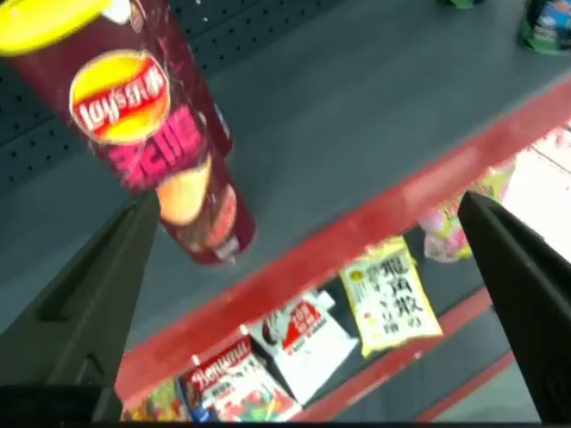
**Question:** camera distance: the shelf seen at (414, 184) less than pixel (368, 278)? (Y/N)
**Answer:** Y

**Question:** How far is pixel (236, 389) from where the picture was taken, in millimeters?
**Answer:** 646

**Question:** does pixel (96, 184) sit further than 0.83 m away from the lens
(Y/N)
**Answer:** N

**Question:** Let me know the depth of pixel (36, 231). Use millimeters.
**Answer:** 428

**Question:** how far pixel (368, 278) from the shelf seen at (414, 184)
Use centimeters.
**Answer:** 40.7

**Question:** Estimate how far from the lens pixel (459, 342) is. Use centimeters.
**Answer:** 98.7

